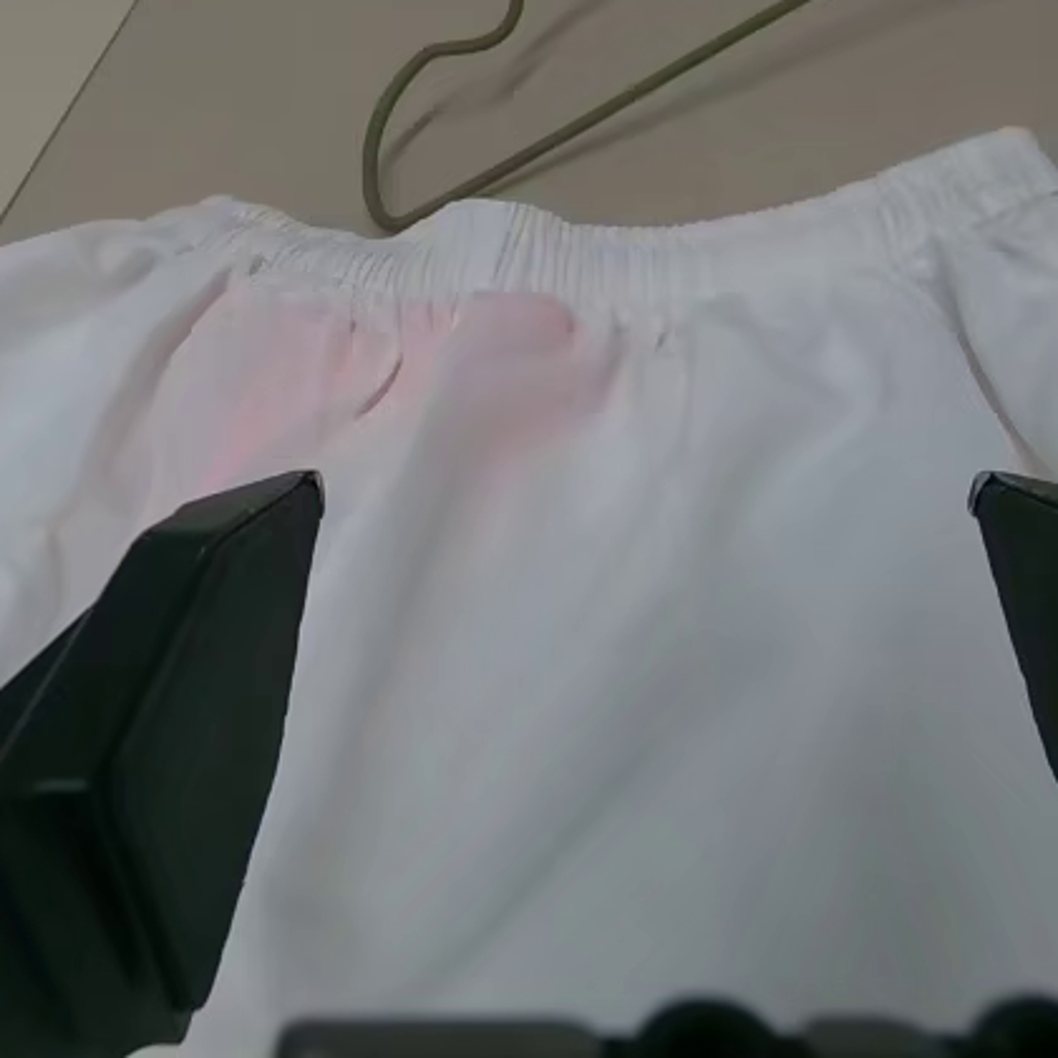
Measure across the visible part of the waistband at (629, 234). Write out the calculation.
Actual size ≈ 19.4 cm
Endpoints: (248, 269), (1033, 199)
Size in the image = √((1033 - 248)² + (269 - 199)²) = 788 px
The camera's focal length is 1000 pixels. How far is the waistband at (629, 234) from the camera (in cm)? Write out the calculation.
Depth = focal length × actual size / size in the image = 1000 × 19.4 / 788 = 24.6 cm
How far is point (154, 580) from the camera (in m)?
0.07
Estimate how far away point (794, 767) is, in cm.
16.2
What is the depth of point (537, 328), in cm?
23.3
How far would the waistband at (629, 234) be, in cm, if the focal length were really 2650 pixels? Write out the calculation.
Depth = focal length × actual size / size in the image = 2650 × 19.4 / 788 = 65.2 cm
